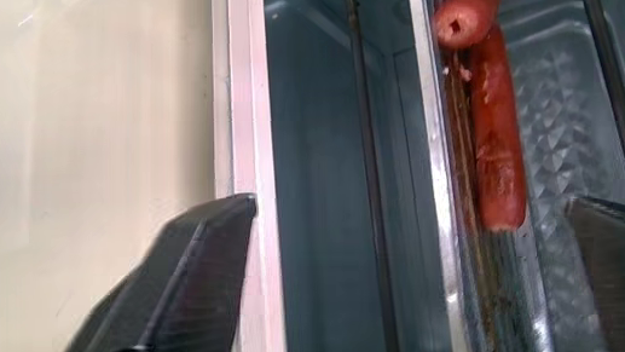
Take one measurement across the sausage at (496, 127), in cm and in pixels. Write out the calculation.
Physical size ≈ 1.7 cm
Opposite edges: (475, 129), (518, 126)
Size in the image = √((518 - 475)² + (129 - 126)²) = 43 px
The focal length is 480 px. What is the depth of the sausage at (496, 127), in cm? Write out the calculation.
Distance = focal length × physical size / size in the image = 480 × 1.7 / 43 = 19.0 cm
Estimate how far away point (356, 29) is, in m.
0.294
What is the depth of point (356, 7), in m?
0.283
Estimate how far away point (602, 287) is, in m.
0.086
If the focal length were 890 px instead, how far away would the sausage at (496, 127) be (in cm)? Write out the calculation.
Distance = focal length × physical size / size in the image = 890 × 1.7 / 43 = 35.2 cm
